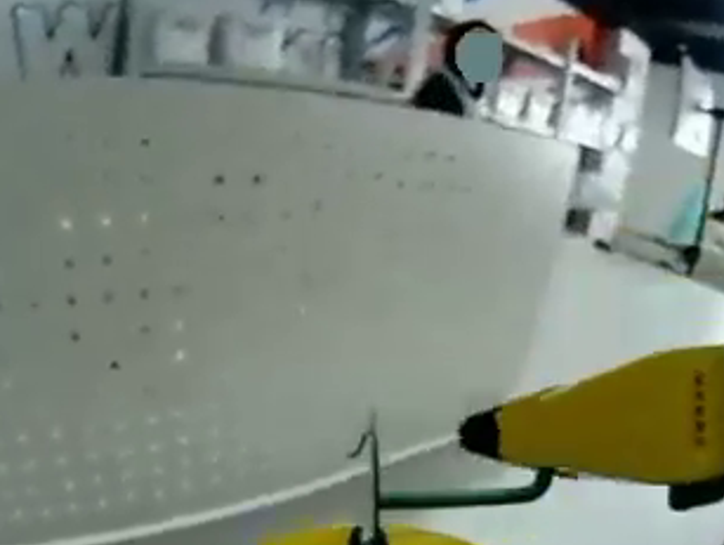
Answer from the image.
**Check whether the distance from the camera to the surface at (x=593, y=246) is below 90 cm.**
No

**Estimate how far from the lens the surface at (x=79, y=27) is. Report lengths in centimetres. Leave out the unit.**
207.6

**How far is the surface at (x=395, y=74) from me, looking through this camera (centimetres)? Leave out the unit.**
277.7

**Estimate the true distance between the surface at (x=265, y=213) and the surface at (x=609, y=329). Report lengths in centimetres. Leave out the unit.**
94.6

**Depth check: which is nearer the camera, the surface at (x=413, y=336) or the surface at (x=265, y=213)?**
surface at (x=265, y=213)

**Quick one: depth of the surface at (x=609, y=329) (centimetres)? Leave out the unit.**
103.6

**Report the depth value at the surface at (x=510, y=138). Report lengths in centimetres. Leave out the unit.**
47.2

